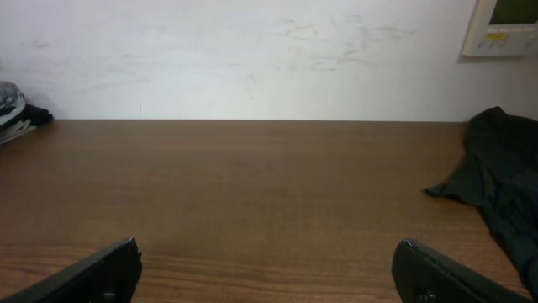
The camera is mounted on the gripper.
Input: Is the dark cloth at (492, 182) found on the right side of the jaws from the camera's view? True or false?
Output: true
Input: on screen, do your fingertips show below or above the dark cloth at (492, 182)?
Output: below
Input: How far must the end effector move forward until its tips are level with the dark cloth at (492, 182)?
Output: 10.1 inches
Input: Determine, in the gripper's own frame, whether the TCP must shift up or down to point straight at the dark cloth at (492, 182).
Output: down
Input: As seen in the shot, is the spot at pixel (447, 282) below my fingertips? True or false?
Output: true
